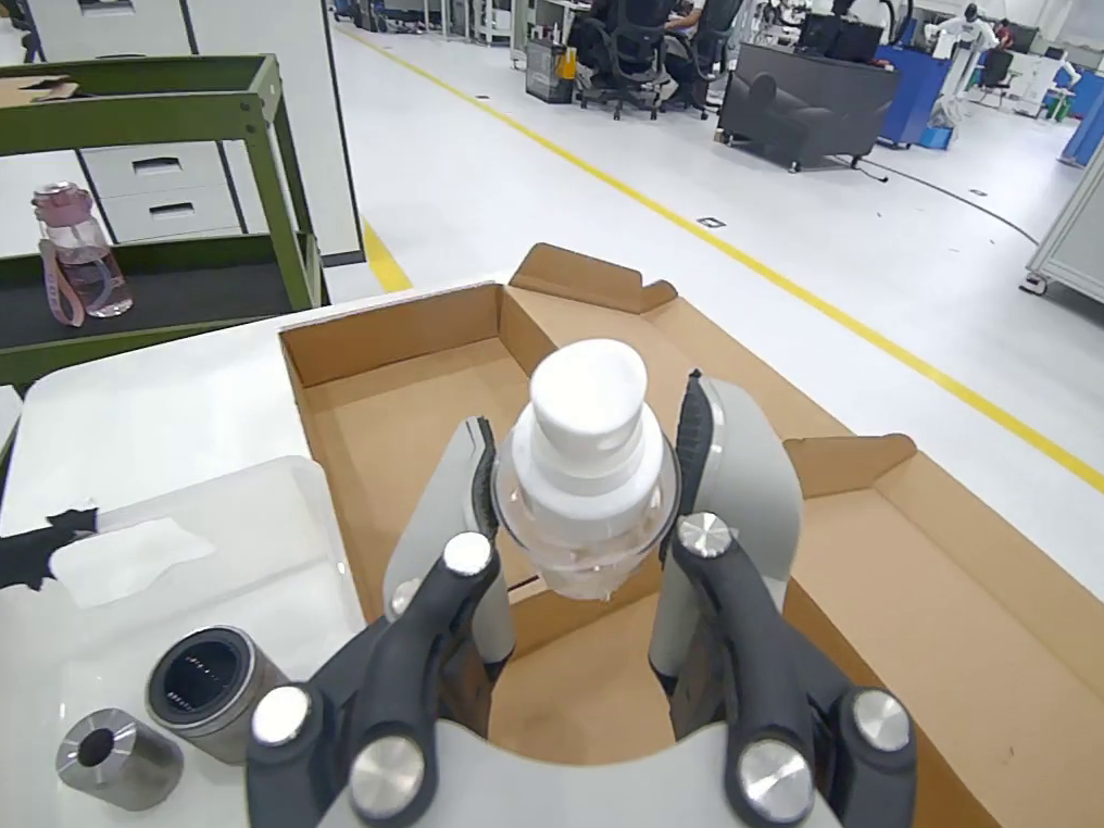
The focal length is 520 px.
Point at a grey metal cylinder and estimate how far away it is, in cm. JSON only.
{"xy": [116, 754], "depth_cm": 23.4}
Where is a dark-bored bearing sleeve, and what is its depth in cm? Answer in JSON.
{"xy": [209, 677], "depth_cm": 27.0}
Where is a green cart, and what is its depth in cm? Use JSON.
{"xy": [116, 124], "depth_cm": 59.6}
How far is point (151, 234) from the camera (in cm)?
161.0
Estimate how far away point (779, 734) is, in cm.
6.2
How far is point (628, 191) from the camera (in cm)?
279.5
